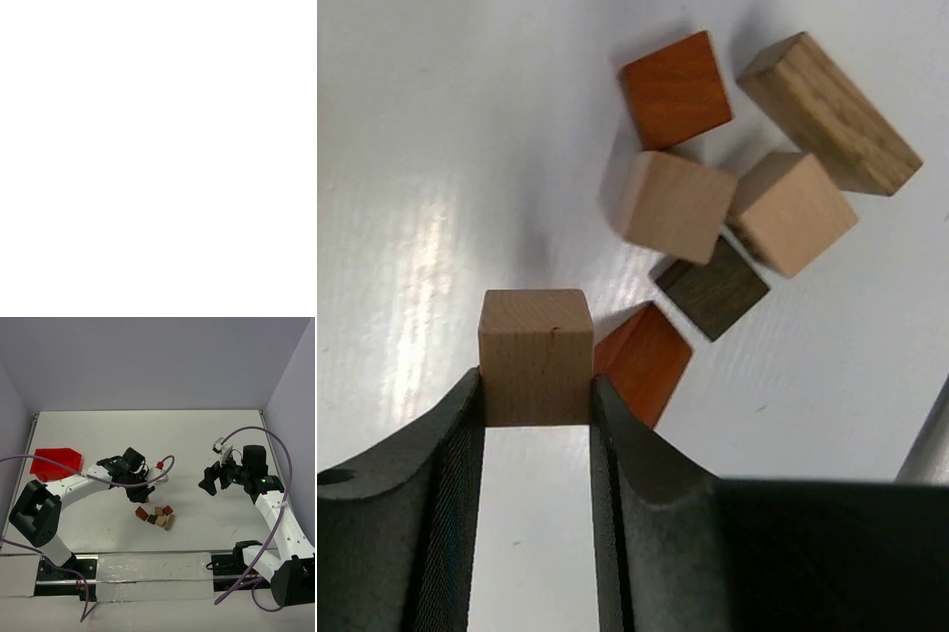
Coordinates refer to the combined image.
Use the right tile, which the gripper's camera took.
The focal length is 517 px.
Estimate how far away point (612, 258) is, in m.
0.20
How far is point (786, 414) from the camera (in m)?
0.22
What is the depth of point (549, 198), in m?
0.19
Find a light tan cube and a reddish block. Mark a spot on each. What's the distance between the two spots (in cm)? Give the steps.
Light tan cube: pixel (533, 353), depth: about 12.8 cm
Reddish block: pixel (643, 363), depth: about 19.1 cm
Gap in the image plane: about 3.8 cm
Depth gap = 19.1 - 12.8 = 6.3 cm
Distance = sqrt(gap in the image plane^2 + depth gap^2) = sqrt(3.8^2 + 6.3^2) = 7.4 cm
